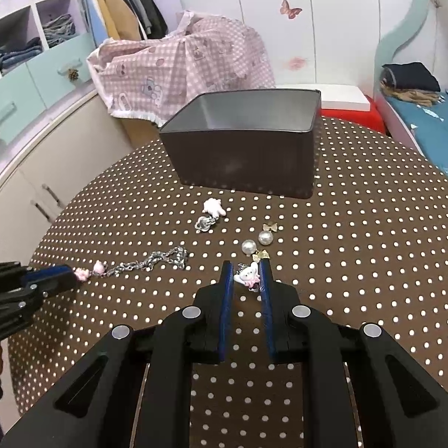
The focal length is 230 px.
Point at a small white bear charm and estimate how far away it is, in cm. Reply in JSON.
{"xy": [247, 276], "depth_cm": 12.8}
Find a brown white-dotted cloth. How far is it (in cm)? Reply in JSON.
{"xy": [387, 244], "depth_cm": 15.5}
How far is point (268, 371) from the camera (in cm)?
11.6
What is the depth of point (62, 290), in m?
0.155
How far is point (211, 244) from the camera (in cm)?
18.7
